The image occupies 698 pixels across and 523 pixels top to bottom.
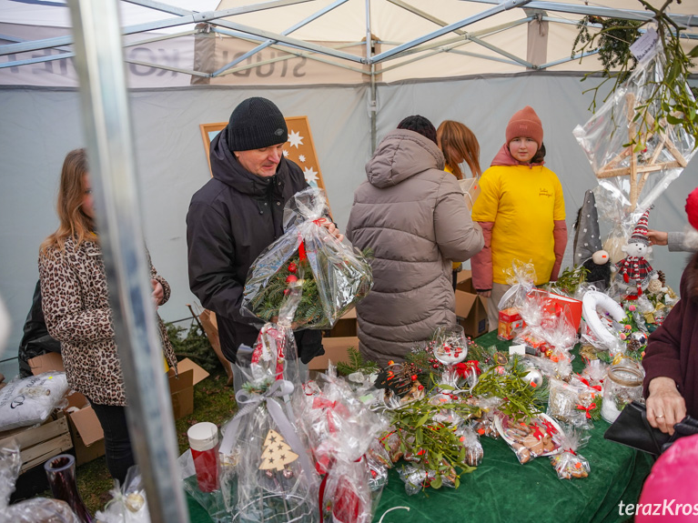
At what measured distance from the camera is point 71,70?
3983 mm

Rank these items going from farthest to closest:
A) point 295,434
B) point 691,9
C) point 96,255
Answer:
point 691,9 > point 96,255 > point 295,434

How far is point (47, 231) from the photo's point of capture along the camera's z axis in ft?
13.6

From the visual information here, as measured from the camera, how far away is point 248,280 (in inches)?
75.0

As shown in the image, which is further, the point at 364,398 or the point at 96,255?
the point at 96,255

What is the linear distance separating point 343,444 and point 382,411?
361 millimetres

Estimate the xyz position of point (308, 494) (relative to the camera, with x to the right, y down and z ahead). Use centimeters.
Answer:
(-11, 67, 135)

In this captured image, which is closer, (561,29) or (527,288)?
(527,288)

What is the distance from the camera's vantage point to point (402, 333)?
261cm

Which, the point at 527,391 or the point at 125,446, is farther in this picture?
the point at 125,446

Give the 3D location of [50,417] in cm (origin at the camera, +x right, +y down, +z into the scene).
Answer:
(-190, 100, 302)

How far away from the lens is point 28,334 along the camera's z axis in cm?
343

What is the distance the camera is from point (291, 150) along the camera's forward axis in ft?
16.5

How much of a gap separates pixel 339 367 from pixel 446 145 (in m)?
2.21

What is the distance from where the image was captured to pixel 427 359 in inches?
80.9

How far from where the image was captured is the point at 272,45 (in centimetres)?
454

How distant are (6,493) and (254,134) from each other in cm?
150

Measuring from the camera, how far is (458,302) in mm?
4505

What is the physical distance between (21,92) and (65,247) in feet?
8.65

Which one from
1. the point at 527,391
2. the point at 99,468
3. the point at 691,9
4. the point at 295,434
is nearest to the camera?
the point at 295,434

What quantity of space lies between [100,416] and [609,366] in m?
2.36

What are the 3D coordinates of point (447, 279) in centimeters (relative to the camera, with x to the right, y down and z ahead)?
(56, 10, 267)

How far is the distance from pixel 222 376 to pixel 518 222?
2.98 m
